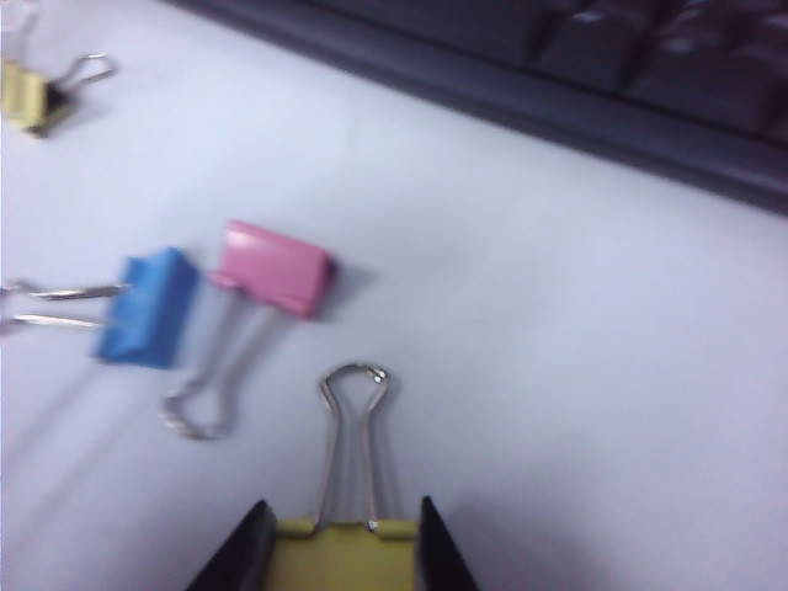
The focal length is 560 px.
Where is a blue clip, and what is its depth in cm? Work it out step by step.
Location: (145, 320)
Edges: (132, 363), (168, 248)
Apparent size = √((168 - 132)² + (363 - 248)²) = 121 px
Actual size ≈ 2.7 cm
Distance = focal length · actual size / apparent size = 560 · 2.7 / 121 = 12.5 cm
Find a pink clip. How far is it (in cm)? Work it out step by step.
Location: (277, 270)
Edges: (224, 253), (326, 287)
Apparent size = √((326 - 224)² + (287 - 253)²) = 108 px
Actual size ≈ 2.5 cm
Distance = focal length · actual size / apparent size = 560 · 2.5 / 108 = 13.0 cm
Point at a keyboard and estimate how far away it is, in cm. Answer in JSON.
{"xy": [671, 86], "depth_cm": 13.5}
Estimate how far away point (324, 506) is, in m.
0.109
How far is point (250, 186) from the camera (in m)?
0.151
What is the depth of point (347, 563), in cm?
9.7
